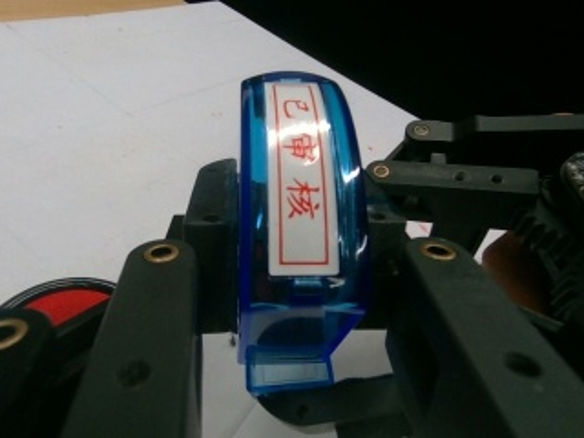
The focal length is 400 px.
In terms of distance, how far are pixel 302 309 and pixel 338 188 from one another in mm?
25

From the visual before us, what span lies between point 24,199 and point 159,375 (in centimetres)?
19.4

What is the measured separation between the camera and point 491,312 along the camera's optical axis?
0.208 feet

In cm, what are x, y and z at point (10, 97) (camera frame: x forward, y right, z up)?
(24.6, -18.7, 8.1)

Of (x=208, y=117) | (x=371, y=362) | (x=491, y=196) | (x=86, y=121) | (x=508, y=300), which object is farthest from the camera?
(x=208, y=117)

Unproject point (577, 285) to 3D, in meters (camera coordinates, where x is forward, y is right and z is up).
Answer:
(0.114, 0.077, -0.018)

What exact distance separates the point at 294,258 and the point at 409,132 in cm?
8.3

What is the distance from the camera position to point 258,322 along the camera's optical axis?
79 millimetres

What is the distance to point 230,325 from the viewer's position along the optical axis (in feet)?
0.284

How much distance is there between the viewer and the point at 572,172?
0.116 metres

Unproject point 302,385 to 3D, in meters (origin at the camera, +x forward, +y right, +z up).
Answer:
(0.097, 0.002, -0.041)

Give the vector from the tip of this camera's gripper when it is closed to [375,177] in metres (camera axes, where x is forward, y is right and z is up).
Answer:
(0.024, 0.032, 0.009)

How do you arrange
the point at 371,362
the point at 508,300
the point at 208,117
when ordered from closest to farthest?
the point at 508,300 → the point at 371,362 → the point at 208,117

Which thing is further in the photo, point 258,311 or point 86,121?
point 86,121

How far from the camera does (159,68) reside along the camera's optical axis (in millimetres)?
342

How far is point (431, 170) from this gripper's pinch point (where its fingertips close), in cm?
5.5

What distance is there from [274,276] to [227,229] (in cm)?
1.4

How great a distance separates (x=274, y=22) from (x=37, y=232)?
2.012ft

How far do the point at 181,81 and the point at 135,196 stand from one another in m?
0.156

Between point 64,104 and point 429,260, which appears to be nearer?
point 429,260

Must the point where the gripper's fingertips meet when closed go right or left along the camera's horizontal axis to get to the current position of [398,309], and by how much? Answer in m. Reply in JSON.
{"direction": "right", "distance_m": 0.026}

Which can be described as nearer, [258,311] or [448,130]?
[258,311]

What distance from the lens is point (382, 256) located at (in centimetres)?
8.5

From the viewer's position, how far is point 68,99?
26.6 cm

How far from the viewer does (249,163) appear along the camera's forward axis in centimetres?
8.2

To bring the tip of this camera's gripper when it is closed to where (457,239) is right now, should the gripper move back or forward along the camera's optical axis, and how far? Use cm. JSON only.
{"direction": "forward", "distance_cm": 4.4}

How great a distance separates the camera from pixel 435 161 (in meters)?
0.140
